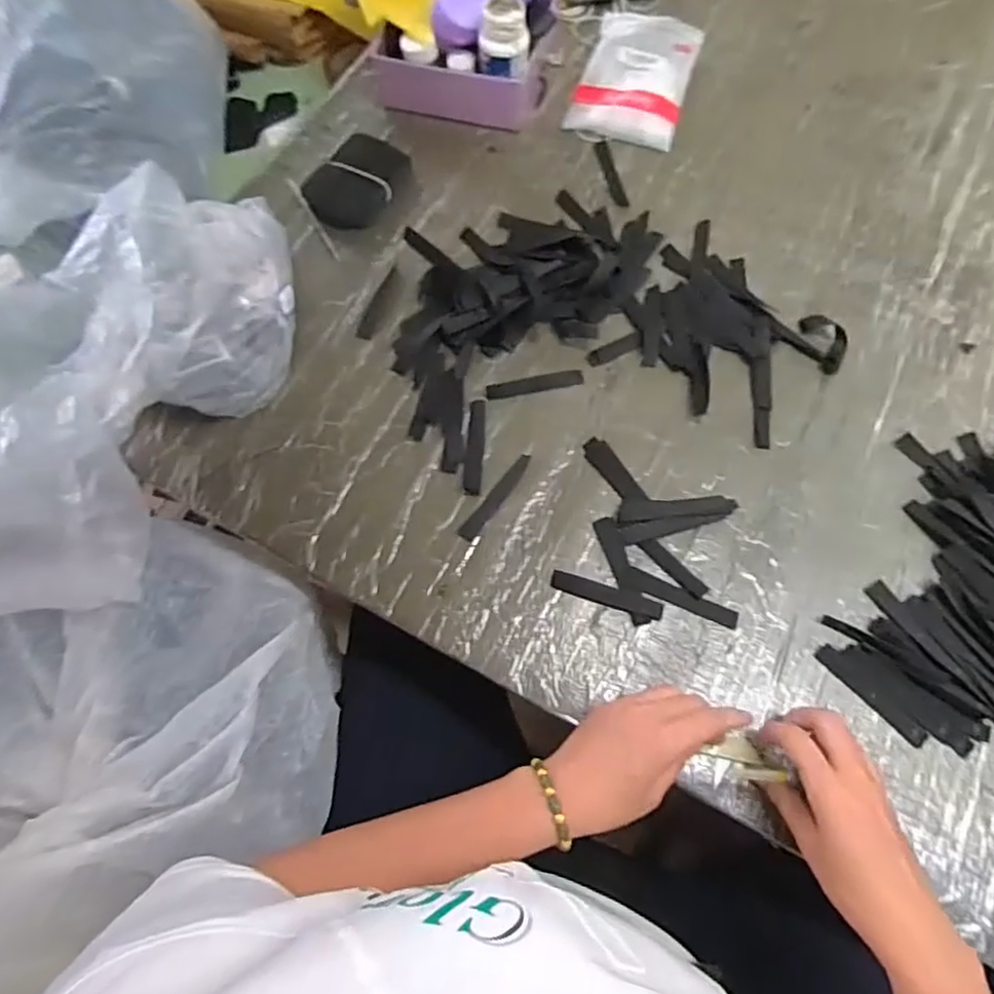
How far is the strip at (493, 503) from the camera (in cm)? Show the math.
Edges: (530, 456), (461, 538)
True span ~ 9.4 cm
Apparent span = sqrt((530 - 461)**2 + (538 - 456)**2) = 107 px
Focal length ~ 650 px
Distance from the camera = focal length * true span / apparent span = 650 * 9.4 / 107 = 57.1 cm
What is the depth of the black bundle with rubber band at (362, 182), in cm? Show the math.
Edges: (318, 221), (394, 146)
True span ~ 11.3 cm
Apparent span = sqrt((394 - 318)**2 + (221 - 146)**2) = 107 px
Distance from the camera = focal length * true span / apparent span = 650 * 11.3 / 107 = 68.6 cm
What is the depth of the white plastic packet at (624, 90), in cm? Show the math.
Edges: (656, 15), (616, 141)
True span ~ 15.0 cm
Apparent span = sqrt((656 - 616)**2 + (141 - 15)**2) = 132 px
Distance from the camera = focal length * true span / apparent span = 650 * 15.0 / 132 = 73.9 cm
